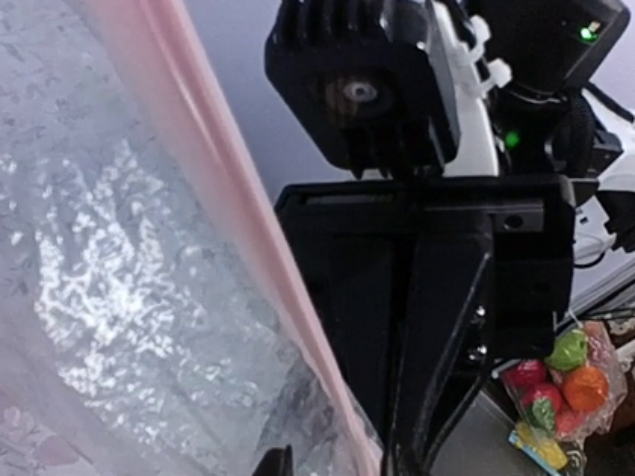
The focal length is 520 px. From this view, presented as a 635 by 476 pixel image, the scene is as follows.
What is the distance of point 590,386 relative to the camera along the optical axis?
72.4cm

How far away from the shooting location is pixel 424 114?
0.110 meters

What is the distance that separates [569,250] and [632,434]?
409.4 cm

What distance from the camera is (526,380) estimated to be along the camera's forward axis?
77.4cm

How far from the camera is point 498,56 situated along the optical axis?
0.611 feet

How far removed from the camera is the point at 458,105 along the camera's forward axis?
5.57 inches

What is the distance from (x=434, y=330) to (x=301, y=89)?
70mm

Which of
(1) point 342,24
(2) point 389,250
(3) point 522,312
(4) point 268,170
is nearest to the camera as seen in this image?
(1) point 342,24

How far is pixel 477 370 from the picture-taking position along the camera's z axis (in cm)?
16.3

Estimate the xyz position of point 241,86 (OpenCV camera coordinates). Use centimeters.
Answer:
(-10.4, -20.2, 66.8)

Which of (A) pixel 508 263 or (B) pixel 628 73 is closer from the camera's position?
(A) pixel 508 263

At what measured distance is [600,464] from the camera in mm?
3003

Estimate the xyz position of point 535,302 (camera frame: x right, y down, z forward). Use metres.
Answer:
(0.074, 0.023, 0.165)

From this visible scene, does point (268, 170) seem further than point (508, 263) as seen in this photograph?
Yes

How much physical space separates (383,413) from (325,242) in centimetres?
5.6

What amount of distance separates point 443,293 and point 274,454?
0.067m

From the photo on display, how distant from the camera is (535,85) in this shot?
7.46 inches

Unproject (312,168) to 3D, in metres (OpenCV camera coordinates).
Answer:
(-0.007, -0.094, 0.691)

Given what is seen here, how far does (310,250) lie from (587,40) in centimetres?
13.3

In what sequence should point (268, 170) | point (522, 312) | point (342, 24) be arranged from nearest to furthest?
point (342, 24) < point (522, 312) < point (268, 170)

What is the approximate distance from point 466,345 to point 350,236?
5.1 cm

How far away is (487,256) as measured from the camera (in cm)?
13.6
